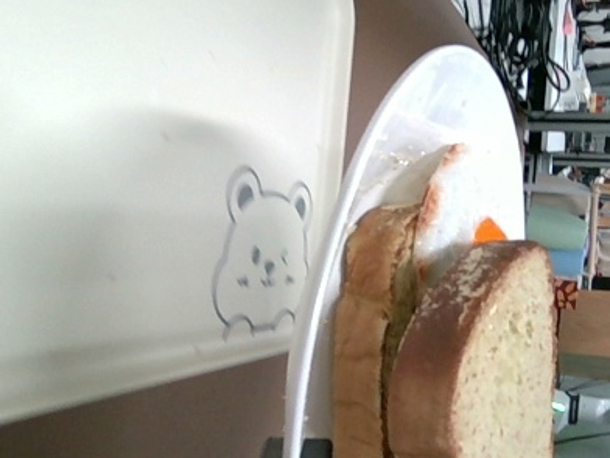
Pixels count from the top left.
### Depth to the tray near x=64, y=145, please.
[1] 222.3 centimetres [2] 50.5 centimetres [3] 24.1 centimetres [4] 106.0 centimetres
[3]

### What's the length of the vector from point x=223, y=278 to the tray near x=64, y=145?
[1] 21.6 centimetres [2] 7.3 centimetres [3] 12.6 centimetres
[3]

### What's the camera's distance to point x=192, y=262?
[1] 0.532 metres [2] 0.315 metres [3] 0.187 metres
[2]

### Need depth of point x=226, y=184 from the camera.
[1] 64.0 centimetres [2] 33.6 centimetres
[2]

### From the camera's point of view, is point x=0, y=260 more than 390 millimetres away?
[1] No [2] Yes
[1]

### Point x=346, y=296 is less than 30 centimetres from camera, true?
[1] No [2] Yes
[2]

